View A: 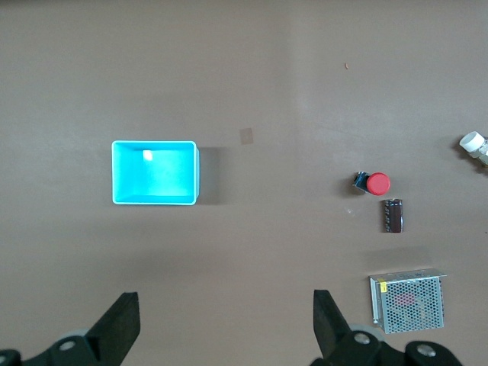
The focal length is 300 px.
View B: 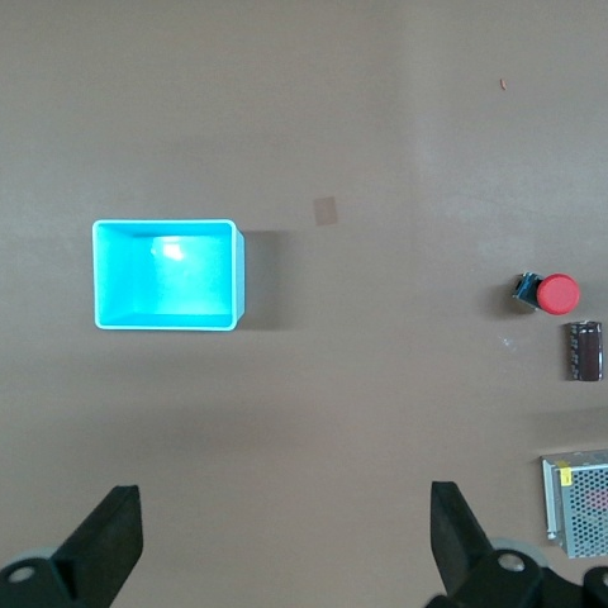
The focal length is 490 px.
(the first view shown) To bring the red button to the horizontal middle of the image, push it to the left.
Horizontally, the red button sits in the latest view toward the right.
